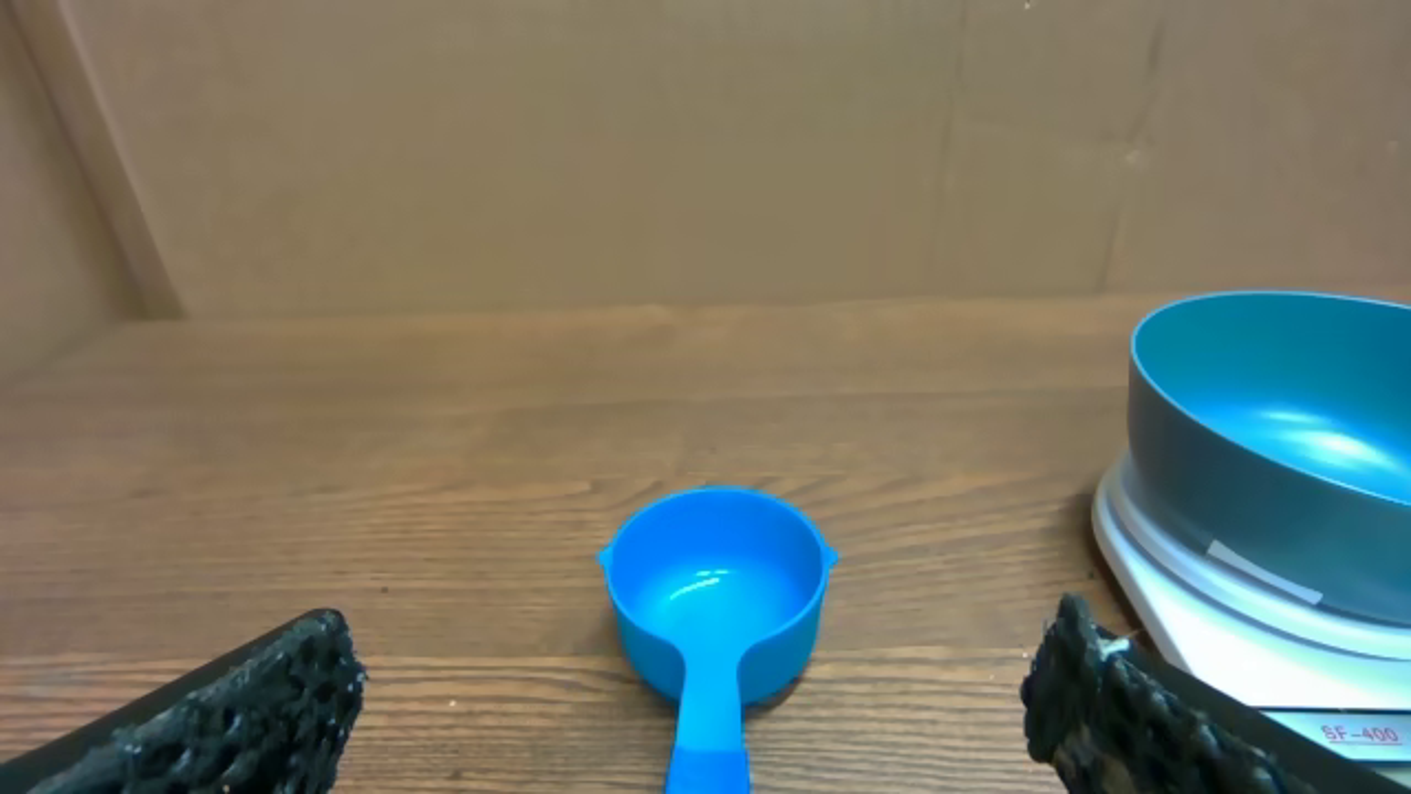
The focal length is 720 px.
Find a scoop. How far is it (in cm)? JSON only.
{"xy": [717, 594], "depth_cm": 31.6}
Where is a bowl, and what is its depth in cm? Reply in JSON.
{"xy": [1293, 431], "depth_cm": 33.6}
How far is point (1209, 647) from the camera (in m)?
0.26
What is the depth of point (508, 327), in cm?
58.9
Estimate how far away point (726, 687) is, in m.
0.23
